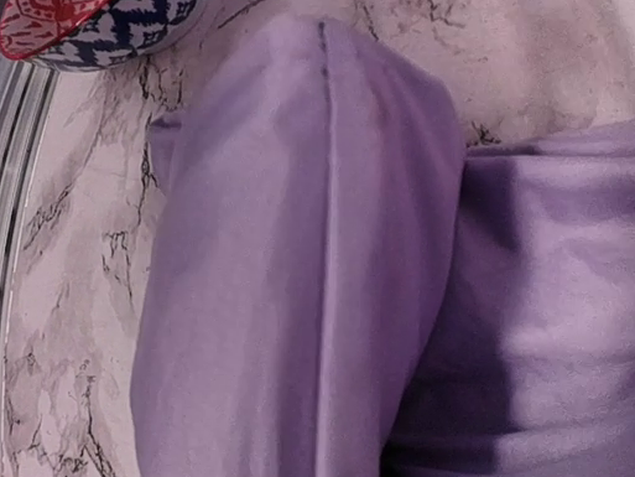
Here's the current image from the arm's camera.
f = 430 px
<question>Is point <16, 193> further back in the scene than point <516, 295>? (Y/N)</question>
<answer>Y</answer>
<question>Compare point <519, 76> with point <62, 29>: which one is closer to the camera?</question>
<answer>Should be point <519, 76>.</answer>
<question>Let me know whether point <482, 288> is farther from the camera than 6cm. (Y/N)</question>
<answer>Y</answer>
<question>distance from camera to point <146, 216>?</question>
<answer>Maybe 14.9cm.</answer>
<question>Quick one: depth of point <542, 50>?</question>
<answer>Approximately 11.5cm.</answer>
